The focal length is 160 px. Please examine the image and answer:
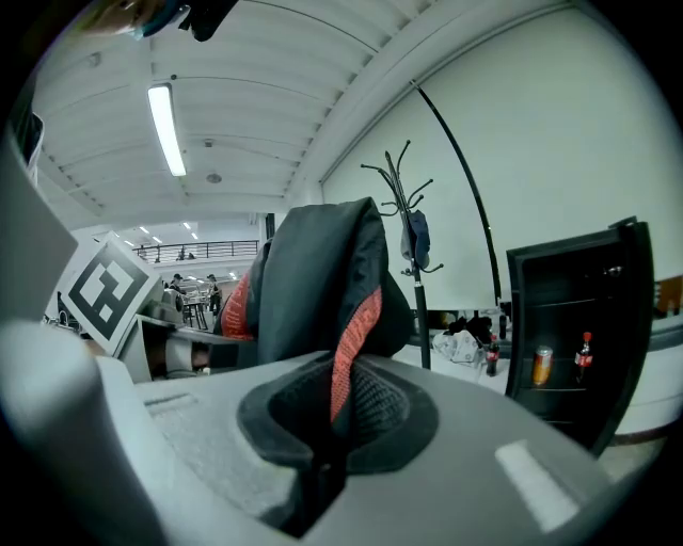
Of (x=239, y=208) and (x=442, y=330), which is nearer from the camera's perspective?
(x=442, y=330)

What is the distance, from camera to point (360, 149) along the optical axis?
5.091 feet

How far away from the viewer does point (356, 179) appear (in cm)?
164.9

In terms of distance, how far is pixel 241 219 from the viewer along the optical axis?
5.658 meters

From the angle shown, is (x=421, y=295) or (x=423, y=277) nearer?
(x=421, y=295)

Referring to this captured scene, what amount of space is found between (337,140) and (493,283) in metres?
2.033

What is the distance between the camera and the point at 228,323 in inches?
5.09

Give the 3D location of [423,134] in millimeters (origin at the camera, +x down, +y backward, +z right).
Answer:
(-1055, -946, 616)

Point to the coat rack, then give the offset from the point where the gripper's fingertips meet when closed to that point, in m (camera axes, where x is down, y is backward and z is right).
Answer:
(412, 251), offset (-0.153, -0.642, 0.345)

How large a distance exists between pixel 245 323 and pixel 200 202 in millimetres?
3581

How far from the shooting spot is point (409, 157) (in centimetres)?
108.7

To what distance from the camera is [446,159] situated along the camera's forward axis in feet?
2.791

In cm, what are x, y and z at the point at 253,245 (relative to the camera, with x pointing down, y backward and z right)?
(-110.1, -632.3, -382.4)

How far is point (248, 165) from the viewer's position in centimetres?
197.0

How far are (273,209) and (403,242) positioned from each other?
9.944 ft

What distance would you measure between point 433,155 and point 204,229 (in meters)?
7.881

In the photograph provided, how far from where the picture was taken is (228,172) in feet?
6.404

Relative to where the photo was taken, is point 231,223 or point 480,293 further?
point 231,223
